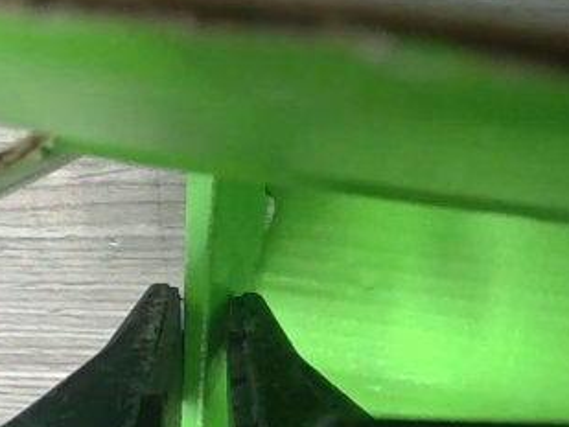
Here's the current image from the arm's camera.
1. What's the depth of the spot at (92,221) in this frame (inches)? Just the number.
6.2
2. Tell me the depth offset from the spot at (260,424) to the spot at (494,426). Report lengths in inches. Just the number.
-1.9
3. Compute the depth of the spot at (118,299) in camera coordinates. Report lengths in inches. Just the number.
6.5
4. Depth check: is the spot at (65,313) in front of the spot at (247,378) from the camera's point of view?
Nope
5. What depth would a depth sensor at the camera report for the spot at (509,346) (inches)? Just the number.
6.2
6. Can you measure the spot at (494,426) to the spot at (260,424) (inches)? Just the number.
2.0
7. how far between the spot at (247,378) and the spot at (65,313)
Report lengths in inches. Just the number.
3.2
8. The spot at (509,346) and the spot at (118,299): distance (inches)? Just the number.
3.1
